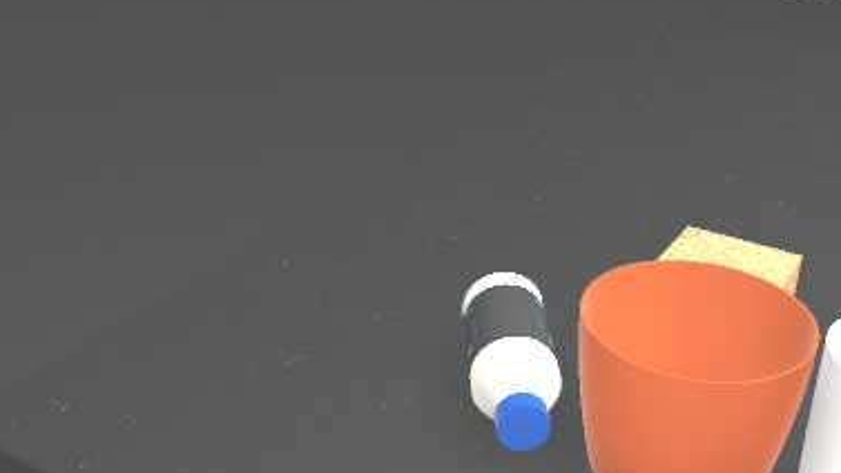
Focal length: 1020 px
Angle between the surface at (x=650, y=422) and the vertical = 5°
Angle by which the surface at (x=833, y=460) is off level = 89°
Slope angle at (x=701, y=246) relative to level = 0°
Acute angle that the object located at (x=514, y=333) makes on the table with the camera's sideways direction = 89°
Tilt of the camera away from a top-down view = 63°
